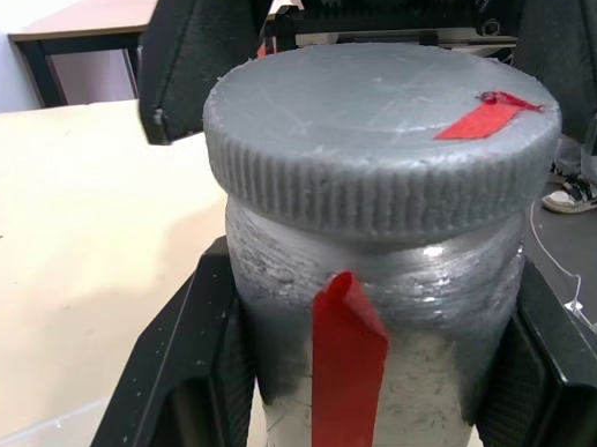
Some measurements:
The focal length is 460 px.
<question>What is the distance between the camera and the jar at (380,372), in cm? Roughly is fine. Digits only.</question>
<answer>6</answer>
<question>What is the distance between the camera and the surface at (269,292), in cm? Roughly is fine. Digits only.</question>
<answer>6</answer>
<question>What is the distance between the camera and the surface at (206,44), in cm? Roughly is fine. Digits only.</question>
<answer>8</answer>
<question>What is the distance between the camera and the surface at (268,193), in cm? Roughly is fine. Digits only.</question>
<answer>6</answer>
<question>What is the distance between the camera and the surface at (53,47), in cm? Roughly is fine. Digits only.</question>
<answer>98</answer>
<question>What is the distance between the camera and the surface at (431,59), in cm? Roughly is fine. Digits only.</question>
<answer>7</answer>
